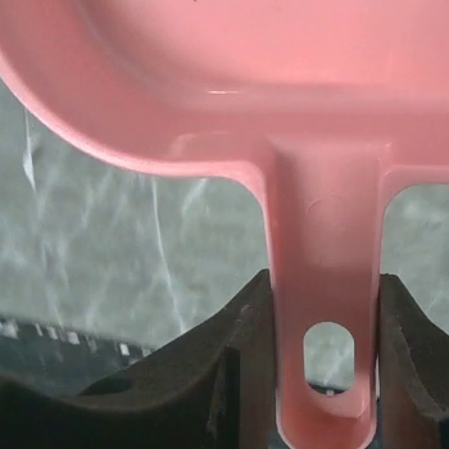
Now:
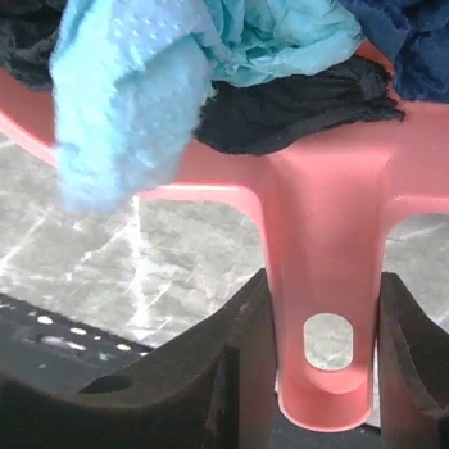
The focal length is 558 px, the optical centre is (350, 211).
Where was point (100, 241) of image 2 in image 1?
[146, 283]
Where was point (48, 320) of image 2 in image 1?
[127, 352]
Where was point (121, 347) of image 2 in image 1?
hidden
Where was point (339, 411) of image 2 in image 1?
moved
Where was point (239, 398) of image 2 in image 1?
on the gripper
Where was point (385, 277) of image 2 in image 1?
on the gripper
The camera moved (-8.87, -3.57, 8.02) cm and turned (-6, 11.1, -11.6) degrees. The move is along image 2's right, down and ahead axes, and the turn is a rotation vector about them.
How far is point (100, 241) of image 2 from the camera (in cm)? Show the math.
In image 1: (146, 283)
Lens distortion: small
Without the rotation = (146, 283) rotated by (6, -11.1, 11.6) degrees = (9, 171)
Disparity in x = 9 - 100 = -91 px
Pixels from centre = 9 - 350 = -341 px
Depth = (focal length * move right - pixels from centre * move ahead) / disparity = (558 * (-8.87) - (-341) * 8.02) / (-91) = (-4949.46 - (-2734.82)) / (-91) = -2214.64 / (-91) = 24.3 cm
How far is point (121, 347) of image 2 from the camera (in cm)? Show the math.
In image 1: hidden, so can't triangulate
Estimated depth ≈ 26.7 cm
